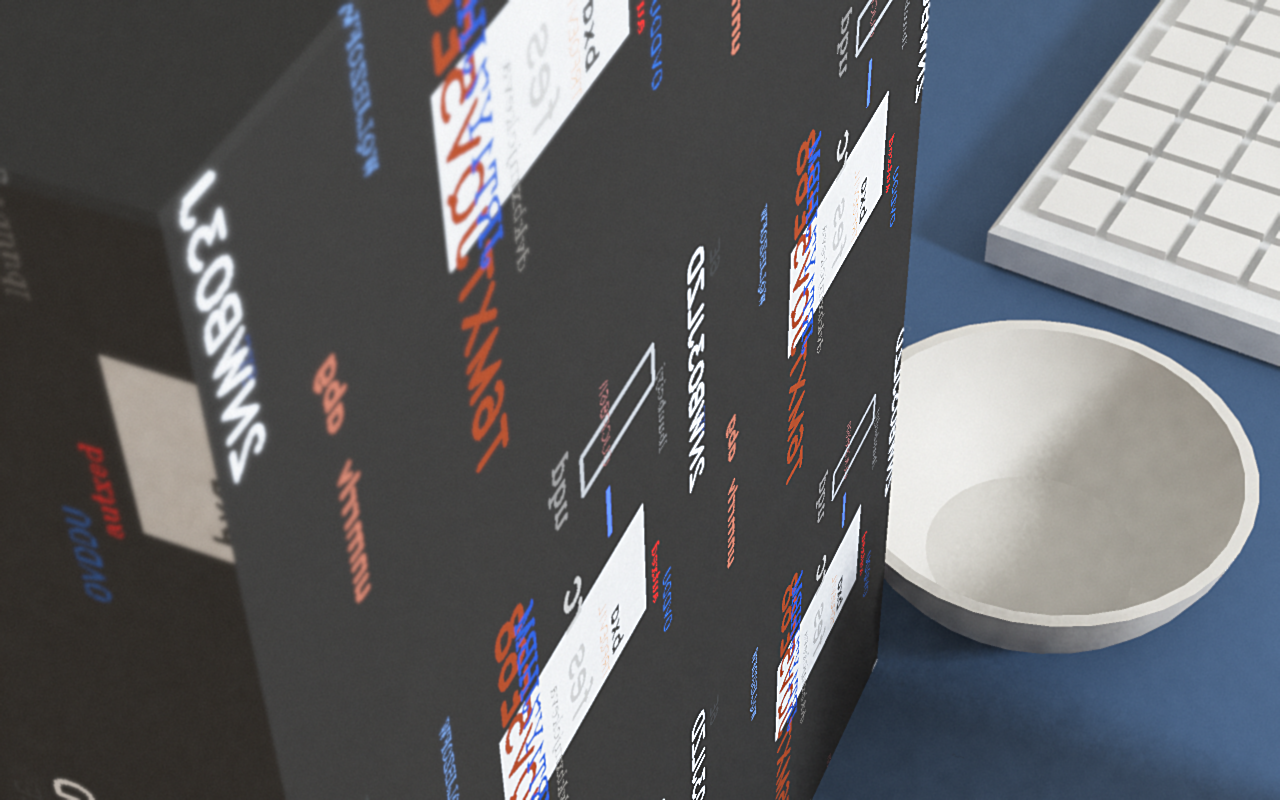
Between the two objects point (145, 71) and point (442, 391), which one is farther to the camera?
point (442, 391)

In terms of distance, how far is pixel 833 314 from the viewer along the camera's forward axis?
391 millimetres

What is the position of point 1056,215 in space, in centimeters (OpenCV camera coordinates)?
(10.8, -4.8, 60.1)

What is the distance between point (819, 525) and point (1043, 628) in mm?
80

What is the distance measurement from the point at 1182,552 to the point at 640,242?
271 millimetres

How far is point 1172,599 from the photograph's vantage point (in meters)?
0.486

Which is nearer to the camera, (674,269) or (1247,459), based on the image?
(674,269)

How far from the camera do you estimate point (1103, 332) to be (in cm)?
54.4

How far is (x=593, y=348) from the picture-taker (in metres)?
0.282

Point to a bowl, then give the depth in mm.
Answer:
(1060, 486), 550 mm

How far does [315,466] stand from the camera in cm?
21.8

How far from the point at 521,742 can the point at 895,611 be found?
0.242 metres

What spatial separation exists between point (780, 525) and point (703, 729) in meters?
0.038

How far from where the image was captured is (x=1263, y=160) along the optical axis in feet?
2.015

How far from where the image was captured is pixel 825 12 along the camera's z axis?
33.6cm

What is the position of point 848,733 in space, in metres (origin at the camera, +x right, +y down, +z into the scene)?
(0.045, 0.072, 0.505)

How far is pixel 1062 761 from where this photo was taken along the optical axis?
0.498 m
